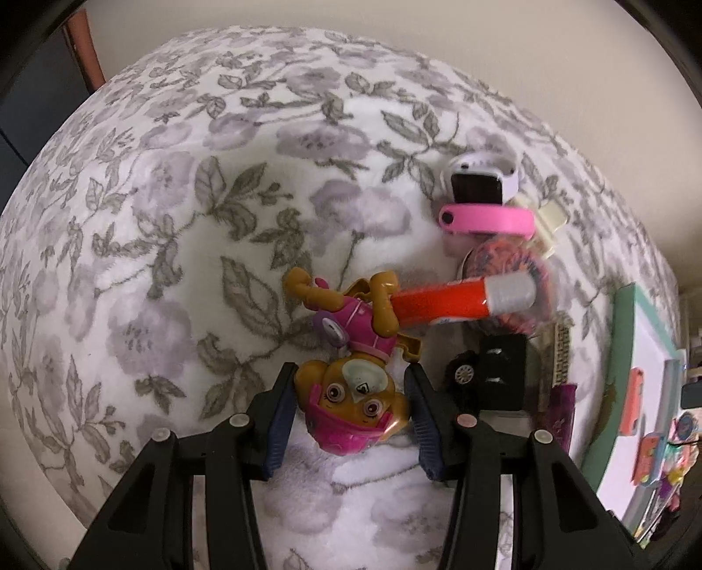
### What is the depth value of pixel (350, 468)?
126 millimeters

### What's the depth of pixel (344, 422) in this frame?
88 millimeters

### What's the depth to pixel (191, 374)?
129 millimeters

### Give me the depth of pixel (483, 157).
163 millimeters

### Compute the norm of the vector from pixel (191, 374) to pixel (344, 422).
97 millimeters

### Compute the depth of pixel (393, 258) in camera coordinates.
161 millimeters

